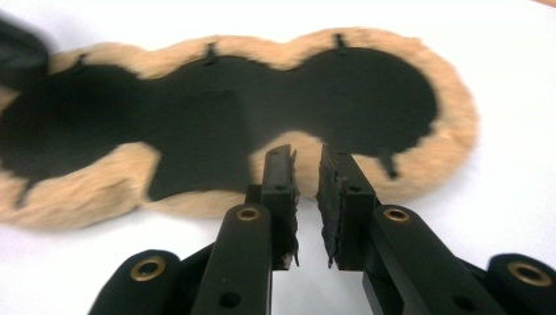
Taking depth into account, the surface at (175, 235) and the surface at (116, 17) are 23.7 cm apart.
Between the surface at (460, 37) and the surface at (387, 67), the greater distance from the camera belongs to the surface at (460, 37).
The surface at (352, 57) sits 18.3 cm from the camera.
The depth of the surface at (359, 42) is 19.0 cm.
Measured from the camera, the surface at (514, 109) is 19.1 cm away.
Of the surface at (116, 17) and the surface at (175, 235), the shallower in depth is the surface at (175, 235).
